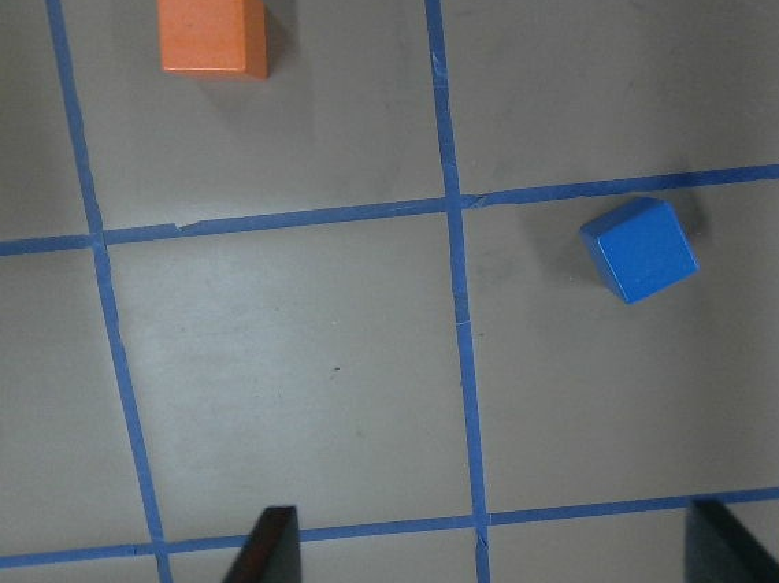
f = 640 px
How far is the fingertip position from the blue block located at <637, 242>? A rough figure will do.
~26 centimetres
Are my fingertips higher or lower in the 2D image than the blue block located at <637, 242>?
lower
